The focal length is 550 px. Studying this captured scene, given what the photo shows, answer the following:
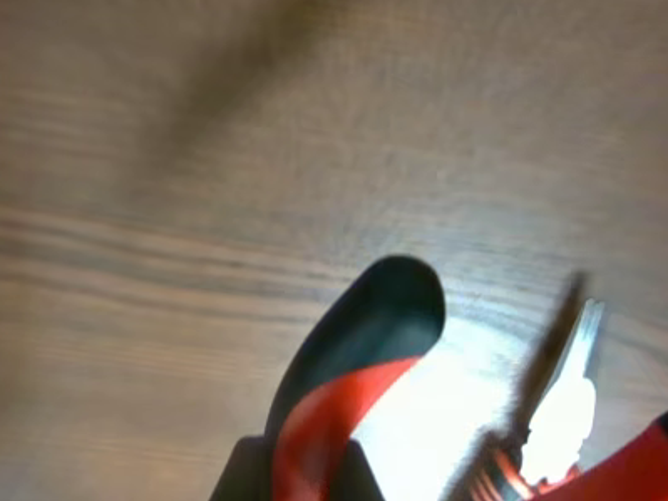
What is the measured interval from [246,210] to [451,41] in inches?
3.18

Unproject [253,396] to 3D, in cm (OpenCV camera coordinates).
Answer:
(-3.2, 5.7, 21.0)

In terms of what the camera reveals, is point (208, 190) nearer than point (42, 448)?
Yes

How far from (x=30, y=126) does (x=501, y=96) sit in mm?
145

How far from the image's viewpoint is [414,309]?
73mm

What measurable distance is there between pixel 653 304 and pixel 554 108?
86mm

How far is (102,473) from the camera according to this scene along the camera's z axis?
221 mm

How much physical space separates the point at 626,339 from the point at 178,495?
0.194m

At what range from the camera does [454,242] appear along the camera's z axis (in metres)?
0.189

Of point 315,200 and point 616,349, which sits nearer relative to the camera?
point 315,200

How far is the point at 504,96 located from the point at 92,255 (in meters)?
0.144

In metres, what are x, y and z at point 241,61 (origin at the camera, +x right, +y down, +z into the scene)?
(-0.028, -0.056, 0.161)

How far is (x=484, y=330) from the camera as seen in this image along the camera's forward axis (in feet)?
0.673

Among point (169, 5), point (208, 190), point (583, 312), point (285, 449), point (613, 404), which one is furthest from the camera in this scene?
point (613, 404)

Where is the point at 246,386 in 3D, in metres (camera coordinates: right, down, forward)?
(-0.034, 0.053, 0.208)

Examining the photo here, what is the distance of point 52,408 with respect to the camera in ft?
0.676

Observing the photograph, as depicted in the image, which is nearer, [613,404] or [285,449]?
[285,449]

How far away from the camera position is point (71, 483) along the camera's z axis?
223 millimetres

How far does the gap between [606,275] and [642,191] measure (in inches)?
1.23

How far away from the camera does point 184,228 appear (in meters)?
0.180

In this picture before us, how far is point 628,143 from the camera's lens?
0.592 feet

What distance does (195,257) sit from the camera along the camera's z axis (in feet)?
0.604

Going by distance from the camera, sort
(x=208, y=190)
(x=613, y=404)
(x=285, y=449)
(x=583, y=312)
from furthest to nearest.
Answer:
(x=613, y=404), (x=583, y=312), (x=208, y=190), (x=285, y=449)
